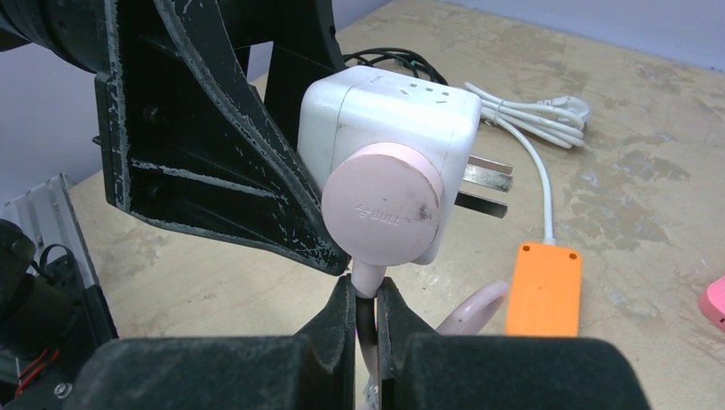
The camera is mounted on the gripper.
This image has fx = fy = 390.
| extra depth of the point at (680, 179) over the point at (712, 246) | 4.9 centimetres |
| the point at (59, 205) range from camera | 55.7 centimetres |
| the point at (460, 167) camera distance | 11.4 centimetres |
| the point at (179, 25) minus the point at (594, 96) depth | -36.9 centimetres |
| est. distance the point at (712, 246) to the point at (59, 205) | 77.2 centimetres |
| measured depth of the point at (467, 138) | 11.1 centimetres |
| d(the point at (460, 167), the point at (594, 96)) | 45.7 centimetres |
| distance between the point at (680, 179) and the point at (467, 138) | 38.0 centimetres |
